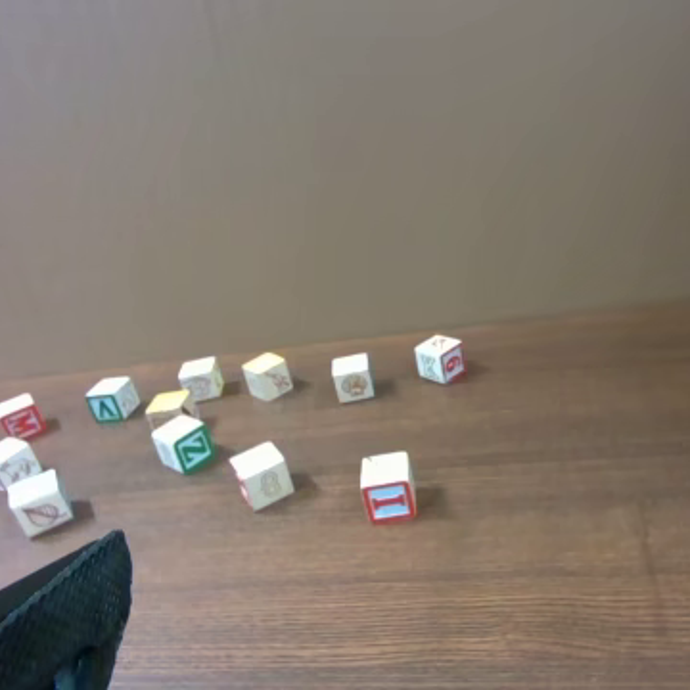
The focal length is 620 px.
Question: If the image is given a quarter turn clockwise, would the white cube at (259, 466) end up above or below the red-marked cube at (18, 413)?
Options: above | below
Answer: below

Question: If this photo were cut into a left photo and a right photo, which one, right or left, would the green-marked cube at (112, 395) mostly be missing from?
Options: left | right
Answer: right

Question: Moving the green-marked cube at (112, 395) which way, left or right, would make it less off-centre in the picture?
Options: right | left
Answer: right

